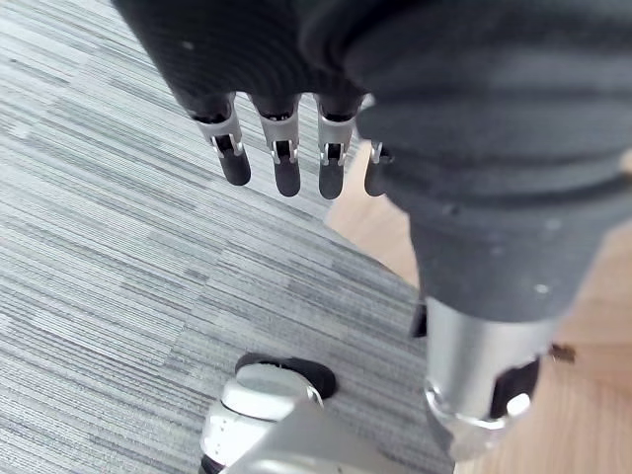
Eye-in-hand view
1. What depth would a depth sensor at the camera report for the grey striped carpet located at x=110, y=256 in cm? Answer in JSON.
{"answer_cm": 57.9}
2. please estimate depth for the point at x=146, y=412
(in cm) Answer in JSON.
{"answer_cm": 52.1}
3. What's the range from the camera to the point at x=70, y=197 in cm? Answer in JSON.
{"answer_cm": 59.7}
